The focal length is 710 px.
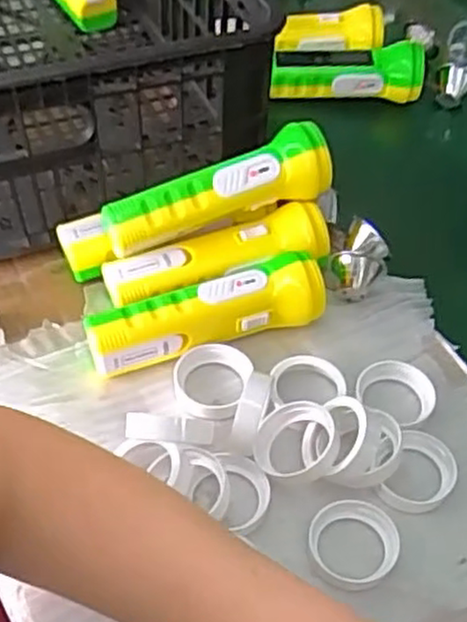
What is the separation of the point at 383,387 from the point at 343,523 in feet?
0.35

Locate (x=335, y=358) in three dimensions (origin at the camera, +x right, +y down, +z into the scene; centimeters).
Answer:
(7.2, 3.6, 49.7)

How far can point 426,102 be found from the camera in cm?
68.1

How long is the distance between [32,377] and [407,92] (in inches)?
16.16

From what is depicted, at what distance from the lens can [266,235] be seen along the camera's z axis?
51.7cm

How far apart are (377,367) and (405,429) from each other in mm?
55

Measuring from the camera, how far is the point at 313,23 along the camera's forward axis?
0.70 meters

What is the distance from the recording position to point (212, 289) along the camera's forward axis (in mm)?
477

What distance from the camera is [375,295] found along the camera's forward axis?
52.7 cm

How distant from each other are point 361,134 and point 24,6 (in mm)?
331

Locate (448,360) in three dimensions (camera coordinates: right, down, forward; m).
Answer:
(0.152, 0.038, 0.495)

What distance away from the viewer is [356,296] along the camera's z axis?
0.52 metres

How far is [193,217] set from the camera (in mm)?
498

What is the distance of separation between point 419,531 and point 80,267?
0.30 meters

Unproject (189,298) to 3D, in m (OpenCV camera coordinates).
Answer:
(-0.028, -0.004, 0.472)

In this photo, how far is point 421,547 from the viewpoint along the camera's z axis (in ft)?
1.31

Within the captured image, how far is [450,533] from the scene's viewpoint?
1.324 ft

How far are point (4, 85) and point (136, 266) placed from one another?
0.424ft
